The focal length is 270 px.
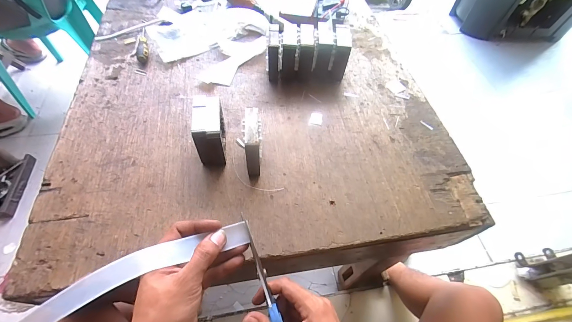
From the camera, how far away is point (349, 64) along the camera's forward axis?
1.856 ft

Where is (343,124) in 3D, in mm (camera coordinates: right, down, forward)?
(101, -65, 473)

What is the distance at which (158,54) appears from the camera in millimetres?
531

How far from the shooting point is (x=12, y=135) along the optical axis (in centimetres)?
120.2

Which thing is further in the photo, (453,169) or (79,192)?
(453,169)

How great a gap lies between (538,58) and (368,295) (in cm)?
216.9

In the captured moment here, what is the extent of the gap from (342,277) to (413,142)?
0.633m

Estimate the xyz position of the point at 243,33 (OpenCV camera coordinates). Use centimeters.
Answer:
(-9.6, -28.4, 59.7)

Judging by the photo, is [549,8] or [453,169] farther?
[549,8]

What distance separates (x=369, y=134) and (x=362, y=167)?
0.074 m

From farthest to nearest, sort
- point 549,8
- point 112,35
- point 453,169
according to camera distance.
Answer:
point 549,8 → point 112,35 → point 453,169

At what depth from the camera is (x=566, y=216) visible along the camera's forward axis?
4.111 ft

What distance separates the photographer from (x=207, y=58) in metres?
0.549

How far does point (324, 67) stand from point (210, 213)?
0.338m

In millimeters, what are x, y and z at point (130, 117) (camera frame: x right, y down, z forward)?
(-262, -74, 452)

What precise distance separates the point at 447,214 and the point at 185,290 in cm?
36.0

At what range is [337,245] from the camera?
0.356 metres

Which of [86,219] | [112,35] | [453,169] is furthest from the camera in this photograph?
[112,35]

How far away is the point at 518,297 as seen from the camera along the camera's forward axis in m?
0.792

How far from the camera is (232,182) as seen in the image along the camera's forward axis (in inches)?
15.70

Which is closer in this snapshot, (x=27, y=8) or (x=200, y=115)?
(x=200, y=115)

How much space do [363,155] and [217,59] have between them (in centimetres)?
35.2

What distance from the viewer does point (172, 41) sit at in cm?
55.3
